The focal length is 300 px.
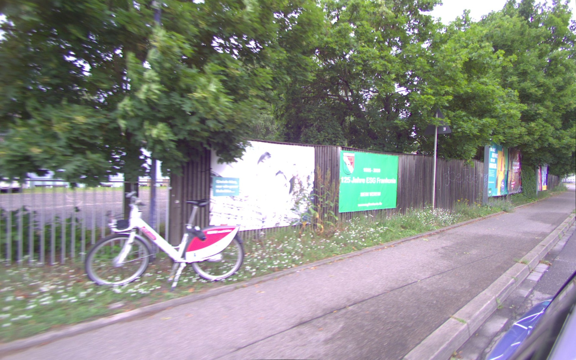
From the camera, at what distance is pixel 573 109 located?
639 inches

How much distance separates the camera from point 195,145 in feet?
14.4

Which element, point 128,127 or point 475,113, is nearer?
point 128,127

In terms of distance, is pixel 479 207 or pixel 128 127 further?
pixel 479 207

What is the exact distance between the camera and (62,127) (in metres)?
3.34

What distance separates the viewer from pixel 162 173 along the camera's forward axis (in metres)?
4.27

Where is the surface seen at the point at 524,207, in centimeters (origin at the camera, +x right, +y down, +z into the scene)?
(1098, 135, 1361)

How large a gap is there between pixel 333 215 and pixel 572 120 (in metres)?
20.0

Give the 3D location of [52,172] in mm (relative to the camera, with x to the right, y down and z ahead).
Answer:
(-2558, -37, 3290)

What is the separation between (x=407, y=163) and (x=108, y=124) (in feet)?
26.3

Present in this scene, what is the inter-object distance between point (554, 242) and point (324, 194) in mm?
5172

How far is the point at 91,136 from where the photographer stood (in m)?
3.64

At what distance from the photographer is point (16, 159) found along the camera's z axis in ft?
10.9

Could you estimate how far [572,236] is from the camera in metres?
7.81

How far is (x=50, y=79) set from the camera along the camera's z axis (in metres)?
4.02

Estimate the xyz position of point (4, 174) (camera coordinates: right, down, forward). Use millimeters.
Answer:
(-3226, -26, 3443)

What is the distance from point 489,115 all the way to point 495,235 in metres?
3.81

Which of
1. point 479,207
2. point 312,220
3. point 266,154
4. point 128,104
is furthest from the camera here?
point 479,207

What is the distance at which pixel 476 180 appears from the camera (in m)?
12.1

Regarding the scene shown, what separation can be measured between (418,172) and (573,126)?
1361 cm

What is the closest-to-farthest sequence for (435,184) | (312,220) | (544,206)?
(312,220) < (435,184) < (544,206)

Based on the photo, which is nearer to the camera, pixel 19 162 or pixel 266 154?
pixel 19 162

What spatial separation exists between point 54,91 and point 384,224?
22.6ft
